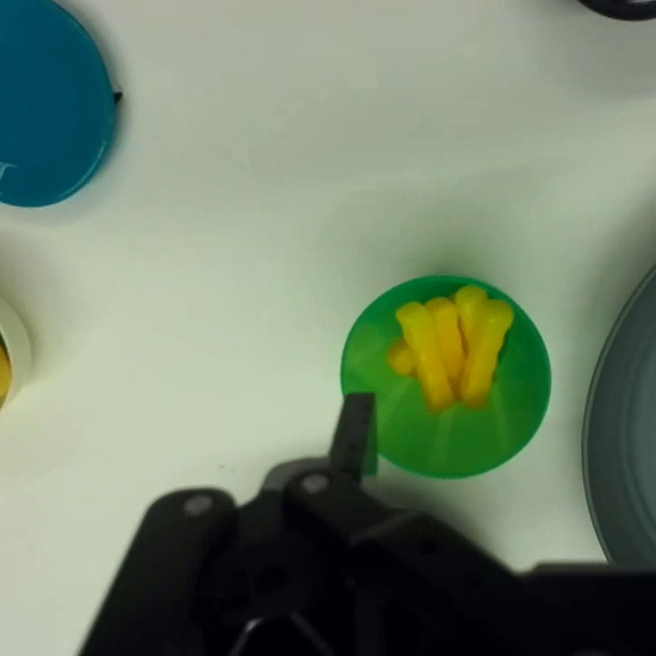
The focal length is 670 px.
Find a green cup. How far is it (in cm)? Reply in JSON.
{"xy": [451, 445], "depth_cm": 27.2}
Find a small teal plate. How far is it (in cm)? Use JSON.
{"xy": [17, 89], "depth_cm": 31.3}
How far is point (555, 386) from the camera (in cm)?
31.9
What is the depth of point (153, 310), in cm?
33.6
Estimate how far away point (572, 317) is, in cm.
31.1
